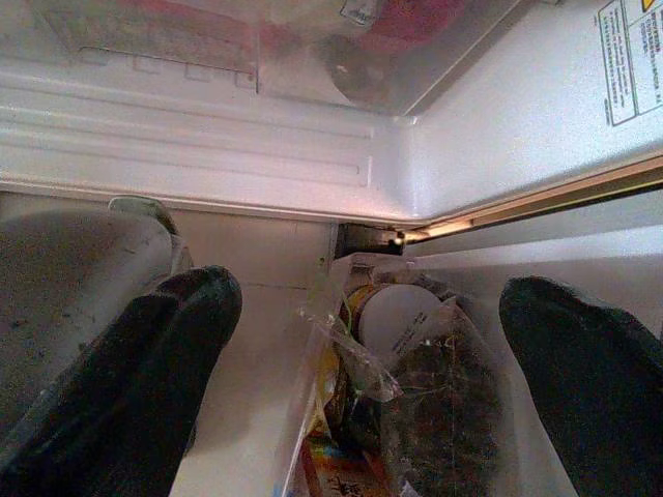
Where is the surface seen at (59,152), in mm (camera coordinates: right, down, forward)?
(-256, -86, 396)

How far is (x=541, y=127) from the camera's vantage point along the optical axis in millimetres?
278

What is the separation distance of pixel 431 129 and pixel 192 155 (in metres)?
0.249

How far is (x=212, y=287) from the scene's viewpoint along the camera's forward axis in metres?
0.090

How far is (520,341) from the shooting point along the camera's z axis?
9.7 centimetres

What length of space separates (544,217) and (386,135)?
0.224m

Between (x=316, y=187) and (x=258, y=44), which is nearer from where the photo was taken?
(x=258, y=44)

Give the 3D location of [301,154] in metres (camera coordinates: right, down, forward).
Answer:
(-0.028, -0.093, 0.443)

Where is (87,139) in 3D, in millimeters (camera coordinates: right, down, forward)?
(-231, -99, 399)

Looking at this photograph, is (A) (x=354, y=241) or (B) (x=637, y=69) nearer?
(B) (x=637, y=69)

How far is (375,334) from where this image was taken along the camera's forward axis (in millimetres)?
323

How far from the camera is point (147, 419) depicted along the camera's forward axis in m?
0.064

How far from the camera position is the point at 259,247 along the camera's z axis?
1.756 feet

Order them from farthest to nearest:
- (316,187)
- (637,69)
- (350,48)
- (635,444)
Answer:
1. (316,187)
2. (350,48)
3. (637,69)
4. (635,444)

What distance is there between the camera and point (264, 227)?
53.4cm

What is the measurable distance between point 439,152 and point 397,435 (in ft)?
0.891

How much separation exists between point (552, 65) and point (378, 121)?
0.217 metres

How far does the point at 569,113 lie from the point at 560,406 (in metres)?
0.229

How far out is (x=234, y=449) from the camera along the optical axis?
520 mm

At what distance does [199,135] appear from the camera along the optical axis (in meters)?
0.420

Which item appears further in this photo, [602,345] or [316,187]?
[316,187]

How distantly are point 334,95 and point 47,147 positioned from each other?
10.98 inches

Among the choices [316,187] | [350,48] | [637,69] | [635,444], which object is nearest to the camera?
[635,444]
